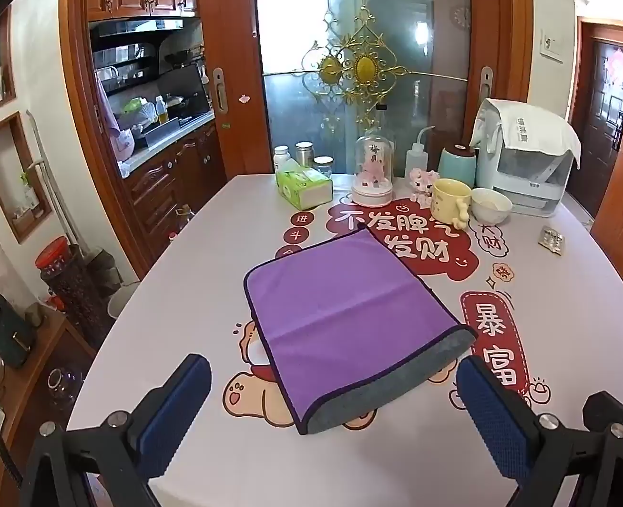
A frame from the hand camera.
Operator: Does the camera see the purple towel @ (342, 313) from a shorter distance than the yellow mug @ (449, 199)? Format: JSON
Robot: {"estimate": true}
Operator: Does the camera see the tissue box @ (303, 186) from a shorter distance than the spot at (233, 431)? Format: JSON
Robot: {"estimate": false}
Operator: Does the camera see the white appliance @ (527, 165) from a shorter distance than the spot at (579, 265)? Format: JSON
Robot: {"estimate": false}
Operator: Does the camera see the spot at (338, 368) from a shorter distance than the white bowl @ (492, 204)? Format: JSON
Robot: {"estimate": true}
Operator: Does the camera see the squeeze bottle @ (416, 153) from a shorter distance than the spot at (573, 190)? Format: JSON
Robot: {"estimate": true}
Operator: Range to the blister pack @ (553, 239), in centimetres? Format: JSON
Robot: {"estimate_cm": 56.8}
